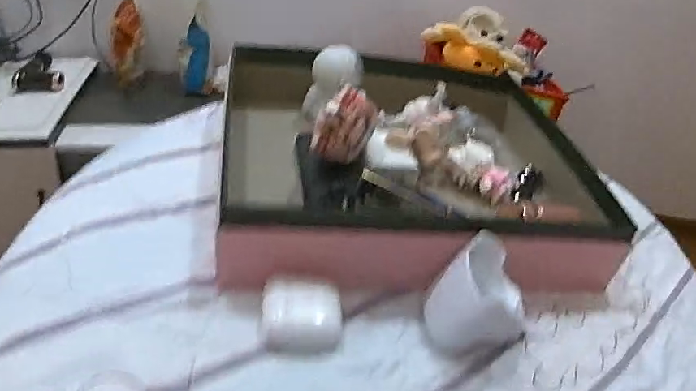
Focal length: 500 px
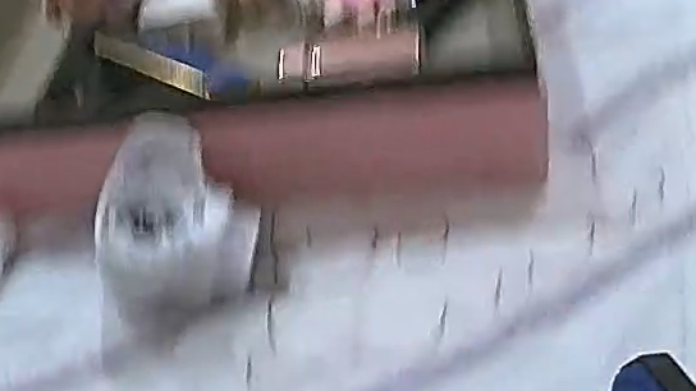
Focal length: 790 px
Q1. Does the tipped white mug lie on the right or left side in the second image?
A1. Left.

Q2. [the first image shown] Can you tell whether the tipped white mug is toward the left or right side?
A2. Right.

